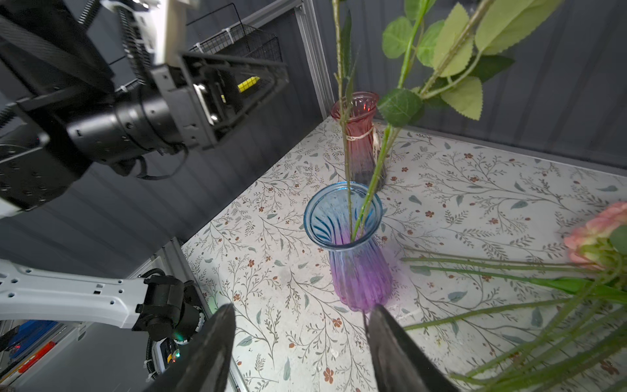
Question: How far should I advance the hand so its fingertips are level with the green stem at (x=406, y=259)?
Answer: 26.5 cm

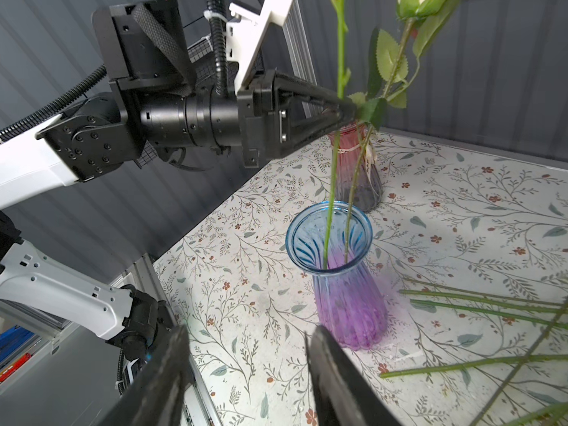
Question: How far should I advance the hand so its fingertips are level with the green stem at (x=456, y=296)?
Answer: 21.7 cm

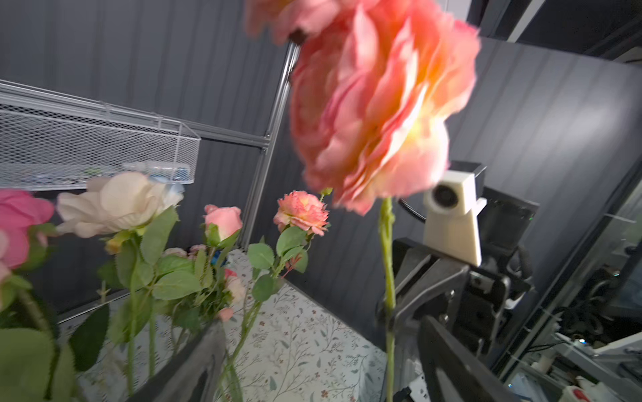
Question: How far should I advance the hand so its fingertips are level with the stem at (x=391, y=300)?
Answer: 5.0 cm

